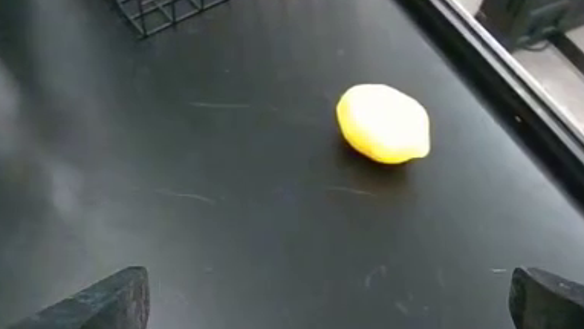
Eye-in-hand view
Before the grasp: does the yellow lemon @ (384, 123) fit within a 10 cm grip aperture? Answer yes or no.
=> yes
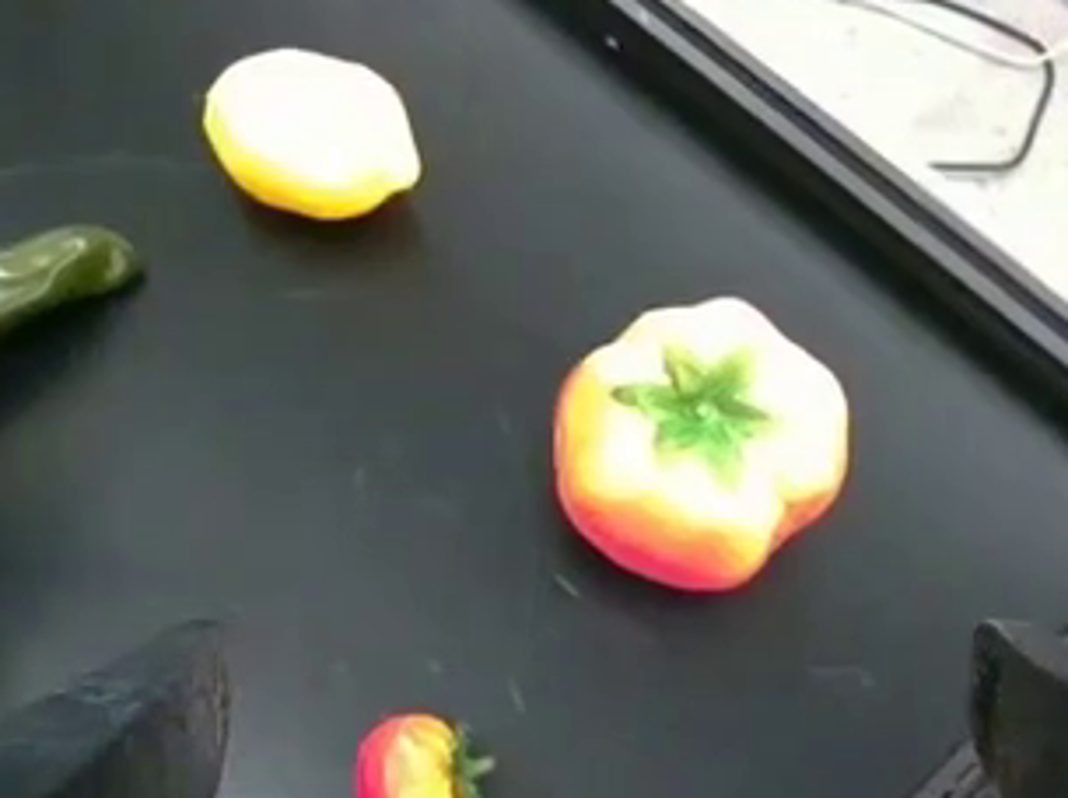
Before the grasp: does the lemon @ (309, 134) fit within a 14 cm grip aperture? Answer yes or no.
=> yes
